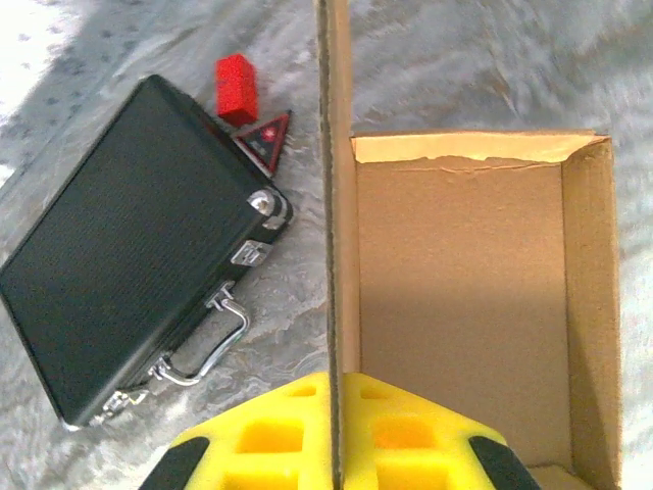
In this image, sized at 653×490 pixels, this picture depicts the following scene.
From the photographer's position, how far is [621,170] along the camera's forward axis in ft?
0.93

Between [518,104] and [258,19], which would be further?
[258,19]

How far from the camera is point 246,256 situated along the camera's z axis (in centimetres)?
34.7

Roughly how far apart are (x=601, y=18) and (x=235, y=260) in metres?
0.34

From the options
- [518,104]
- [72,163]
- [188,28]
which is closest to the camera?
[518,104]

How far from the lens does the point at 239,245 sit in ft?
1.08

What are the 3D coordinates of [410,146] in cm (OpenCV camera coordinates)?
(4.8, -6.0, 24.2)

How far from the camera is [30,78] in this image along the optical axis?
0.48 meters

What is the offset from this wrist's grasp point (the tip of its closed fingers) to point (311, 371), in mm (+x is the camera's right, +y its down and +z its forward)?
(-19, 75, 259)

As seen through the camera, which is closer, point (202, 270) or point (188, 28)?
point (202, 270)

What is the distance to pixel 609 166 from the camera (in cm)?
21.9

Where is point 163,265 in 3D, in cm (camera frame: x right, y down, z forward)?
(-14.6, 1.8, 34.7)

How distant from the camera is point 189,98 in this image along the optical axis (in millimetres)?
405

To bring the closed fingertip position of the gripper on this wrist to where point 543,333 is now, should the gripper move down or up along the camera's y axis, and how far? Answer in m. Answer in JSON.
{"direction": "down", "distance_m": 0.021}

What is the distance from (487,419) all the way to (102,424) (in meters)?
0.40

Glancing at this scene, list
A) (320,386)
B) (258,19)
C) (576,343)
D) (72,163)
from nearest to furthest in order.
(320,386) < (576,343) < (258,19) < (72,163)

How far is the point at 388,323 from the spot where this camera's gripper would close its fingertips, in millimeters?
175

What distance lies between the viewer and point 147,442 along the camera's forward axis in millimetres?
409

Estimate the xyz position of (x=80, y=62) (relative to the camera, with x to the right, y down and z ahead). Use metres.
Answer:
(-0.317, -0.230, 0.499)

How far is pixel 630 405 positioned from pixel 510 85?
0.813 feet

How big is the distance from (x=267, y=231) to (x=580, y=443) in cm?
26.6

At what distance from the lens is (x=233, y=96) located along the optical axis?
1.266ft

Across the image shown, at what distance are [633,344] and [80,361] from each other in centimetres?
45.2

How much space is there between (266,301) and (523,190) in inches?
9.36

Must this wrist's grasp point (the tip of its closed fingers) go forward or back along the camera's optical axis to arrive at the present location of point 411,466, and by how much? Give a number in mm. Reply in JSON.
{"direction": "back", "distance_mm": 35}

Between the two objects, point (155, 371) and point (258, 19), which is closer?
point (155, 371)

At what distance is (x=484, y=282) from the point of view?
0.847 ft
